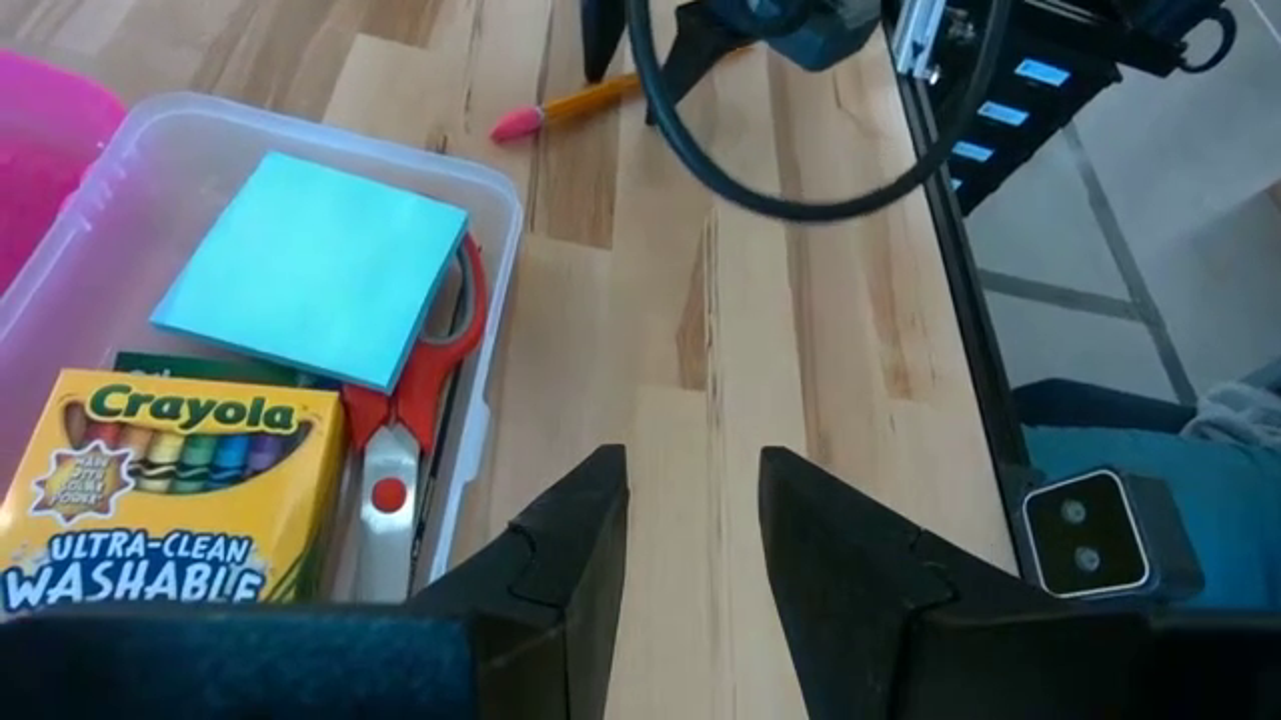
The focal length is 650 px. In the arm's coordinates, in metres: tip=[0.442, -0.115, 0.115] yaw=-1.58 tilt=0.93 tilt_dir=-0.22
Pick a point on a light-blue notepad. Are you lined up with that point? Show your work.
Light-blue notepad: pixel (321, 271)
Spot straight below the gripper: (576, 613)
Error right in the picture ~ -0.096 m
Error up in the picture ~ 0.096 m
Picture right, in the arm's axes = (cos(yaw), sin(yaw)) = (cos(-1.58), sin(-1.58)) = (-0.009, -1.000)
Picture up, in the arm's axes = (-sin(yaw), cos(yaw)) = (1.000, -0.009)
Move = error right * picture right + error up * picture up = -0.096 * (-0.009, -1.000) + 0.096 * (1.000, -0.009) = (0.097, 0.095) m
New position = tip + move = (0.442, -0.115) + (0.097, 0.095) = (0.539, -0.020) m
Length of the move = sqrt(0.097**2 + 0.095**2) = 0.136 m
Lined up (within 0.02 m)? 0.136 >= 0.02, so no
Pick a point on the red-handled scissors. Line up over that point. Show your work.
Red-handled scissors: pixel (411, 401)
Spot straight below the gripper: (576, 613)
Error right in the picture ~ -0.061 m
Error up in the picture ~ 0.057 m
Picture right, in the arm's axes = (cos(yaw), sin(yaw)) = (cos(-1.58), sin(-1.58)) = (-0.009, -1.000)
Picture up, in the arm's axes = (-sin(yaw), cos(yaw)) = (1.000, -0.009)
Move = error right * picture right + error up * picture up = -0.061 * (-0.009, -1.000) + 0.057 * (1.000, -0.009) = (0.058, 0.060) m
New position = tip + move = (0.442, -0.115) + (0.058, 0.060) = (0.500, -0.055) m
Length of the move = sqrt(0.058**2 + 0.060**2) = 0.083 m
Lined up to begin with (within 0.02 m)? 0.083 >= 0.02, so no
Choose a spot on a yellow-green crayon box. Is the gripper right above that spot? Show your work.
Yellow-green crayon box: pixel (161, 491)
Spot straight below the gripper: (576, 613)
Error right in the picture ~ -0.115 m
Error up in the picture ~ 0.017 m
Picture right, in the arm's axes = (cos(yaw), sin(yaw)) = (cos(-1.58), sin(-1.58)) = (-0.009, -1.000)
Picture up, in the arm's axes = (-sin(yaw), cos(yaw)) = (1.000, -0.009)
Move = error right * picture right + error up * picture up = -0.115 * (-0.009, -1.000) + 0.017 * (1.000, -0.009) = (0.018, 0.115) m
New position = tip + move = (0.442, -0.115) + (0.018, 0.115) = (0.460, 0.000) m
Length of the move = sqrt(0.018**2 + 0.115**2) = 0.116 m
Lined up (within 0.02 m)? 0.116 >= 0.02, so no
